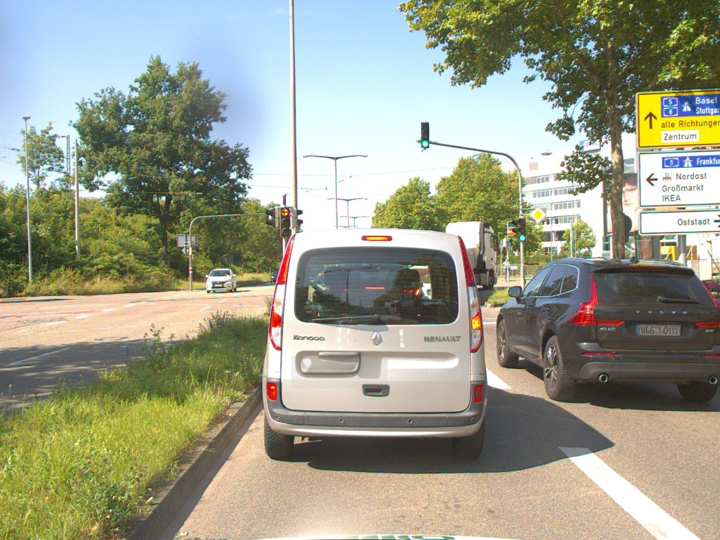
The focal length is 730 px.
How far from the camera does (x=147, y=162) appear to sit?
68038 mm

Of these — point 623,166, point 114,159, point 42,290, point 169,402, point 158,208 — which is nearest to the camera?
point 169,402

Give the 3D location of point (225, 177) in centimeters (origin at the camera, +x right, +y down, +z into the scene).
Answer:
(-1383, -902, 7476)

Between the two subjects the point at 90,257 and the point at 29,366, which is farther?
the point at 90,257

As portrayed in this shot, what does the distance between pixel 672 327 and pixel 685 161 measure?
9.06 m

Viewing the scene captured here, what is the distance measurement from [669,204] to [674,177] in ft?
1.80

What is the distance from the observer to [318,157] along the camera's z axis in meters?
59.8

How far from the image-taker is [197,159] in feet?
226

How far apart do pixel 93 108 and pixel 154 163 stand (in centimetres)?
939

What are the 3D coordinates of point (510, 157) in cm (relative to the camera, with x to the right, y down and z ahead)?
(528, -377, 2552)

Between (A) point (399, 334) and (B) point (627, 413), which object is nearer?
(A) point (399, 334)

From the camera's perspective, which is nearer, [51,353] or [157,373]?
[157,373]

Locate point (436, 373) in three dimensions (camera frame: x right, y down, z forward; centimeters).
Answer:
(56, 72, 533)

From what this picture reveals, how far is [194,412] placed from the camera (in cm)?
643

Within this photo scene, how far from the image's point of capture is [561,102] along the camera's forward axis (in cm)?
1991

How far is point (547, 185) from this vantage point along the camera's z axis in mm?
25184

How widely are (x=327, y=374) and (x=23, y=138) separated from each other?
5515 centimetres

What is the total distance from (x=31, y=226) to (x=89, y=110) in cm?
2634

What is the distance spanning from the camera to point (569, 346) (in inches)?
306

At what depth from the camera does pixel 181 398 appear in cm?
703

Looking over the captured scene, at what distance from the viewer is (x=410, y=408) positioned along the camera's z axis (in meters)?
5.34

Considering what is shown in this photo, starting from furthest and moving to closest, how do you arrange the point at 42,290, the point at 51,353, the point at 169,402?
1. the point at 42,290
2. the point at 51,353
3. the point at 169,402

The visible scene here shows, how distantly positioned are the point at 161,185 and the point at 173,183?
6.90ft
